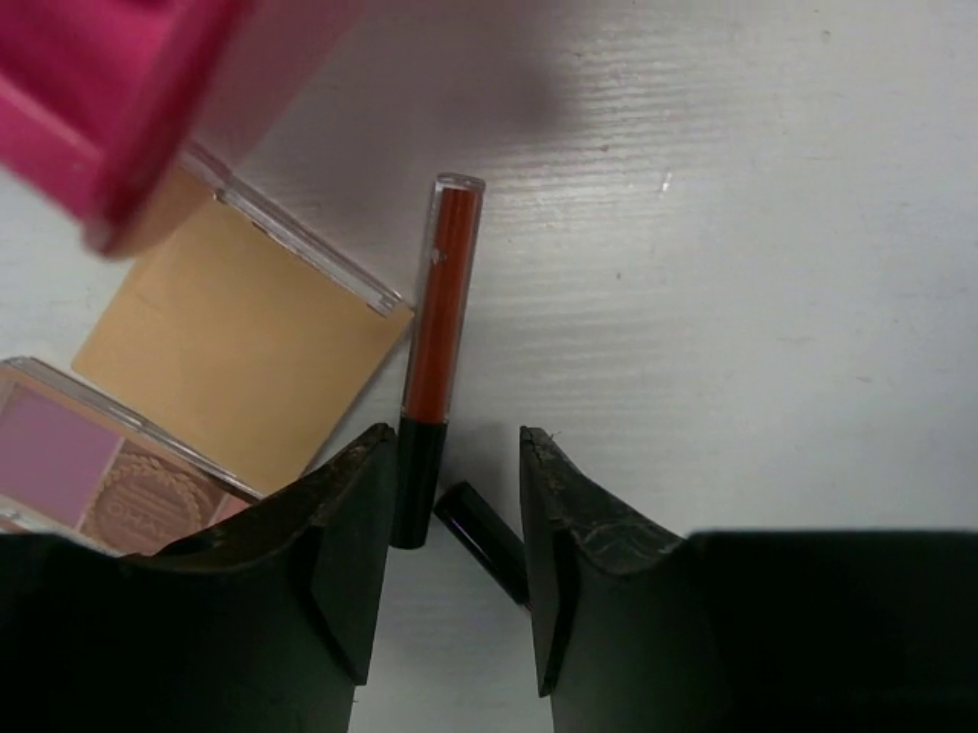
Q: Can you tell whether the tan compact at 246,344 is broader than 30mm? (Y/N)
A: Y
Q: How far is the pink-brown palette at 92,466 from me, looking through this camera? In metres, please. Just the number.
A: 0.170
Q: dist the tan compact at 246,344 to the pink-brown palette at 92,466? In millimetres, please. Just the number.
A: 59
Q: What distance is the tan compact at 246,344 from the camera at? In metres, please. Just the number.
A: 0.162
